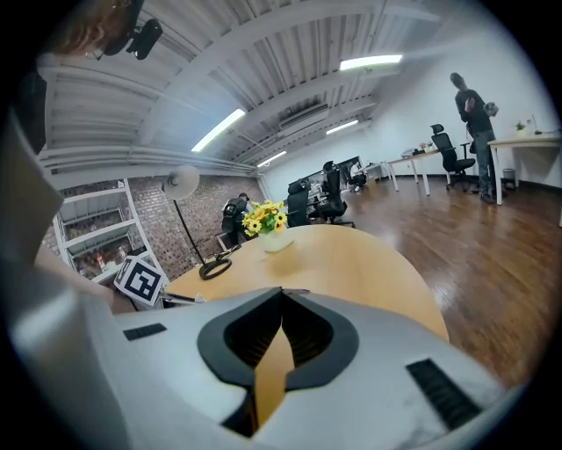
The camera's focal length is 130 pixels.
From the camera, how far is the point at (346,152)?
15.2 ft.
From the camera, how far is the point at (284,160)?
16.6 ft.
From the camera, how far is the point at (210,221)?
9.9 ft.
From the camera, how far is the point at (182,218)?
1.7 ft.
From the camera, how far is the point at (235,140)?
10.8 ft.
From the camera, how far is the point at (229,180)?
14.2 ft.
Work out how far the point at (223,125) is from the camera's viewpoint.
5.6 ft.
How much is the distance from the point at (235,140) to the point at (182,218)?
12.2 ft.
